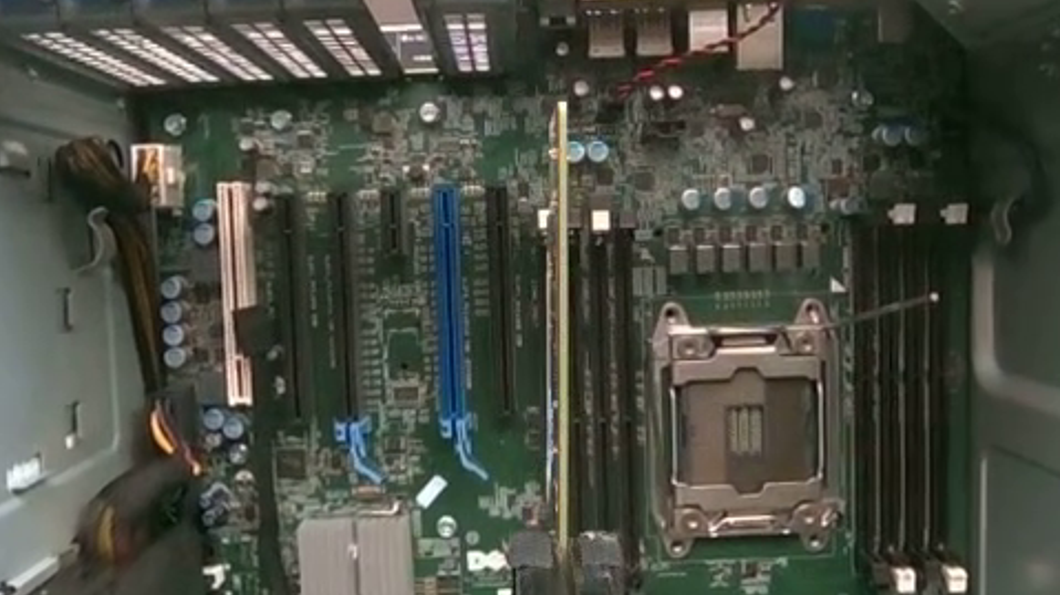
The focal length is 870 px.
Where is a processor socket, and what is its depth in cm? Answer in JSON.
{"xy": [746, 456], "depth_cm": 34.9}
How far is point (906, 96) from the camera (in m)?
0.34
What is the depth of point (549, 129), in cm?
34.1
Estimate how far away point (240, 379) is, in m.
0.34
